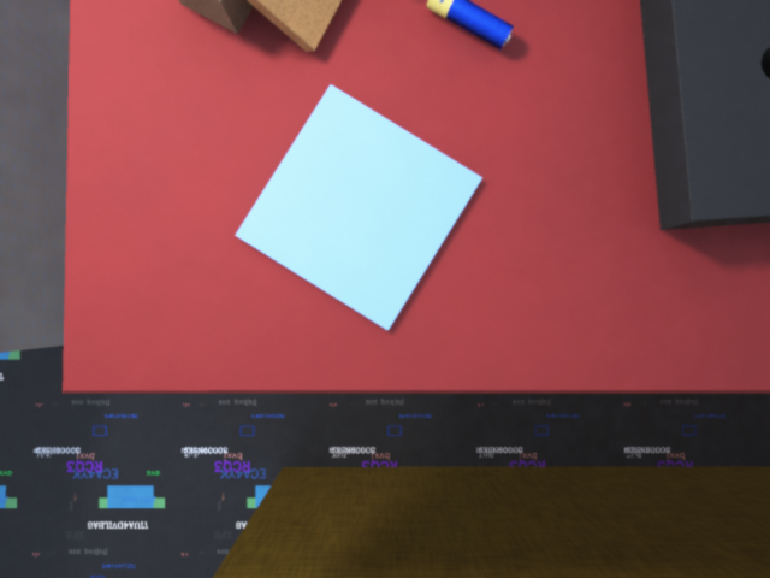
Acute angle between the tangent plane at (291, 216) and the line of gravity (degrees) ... 90 degrees
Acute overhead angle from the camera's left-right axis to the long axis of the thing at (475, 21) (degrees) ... 30 degrees
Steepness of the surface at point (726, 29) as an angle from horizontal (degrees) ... 0 degrees
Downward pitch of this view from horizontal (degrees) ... 88 degrees
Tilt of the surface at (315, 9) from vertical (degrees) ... 49 degrees
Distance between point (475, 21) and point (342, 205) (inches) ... 5 inches
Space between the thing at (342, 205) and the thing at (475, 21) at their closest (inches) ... 3 inches
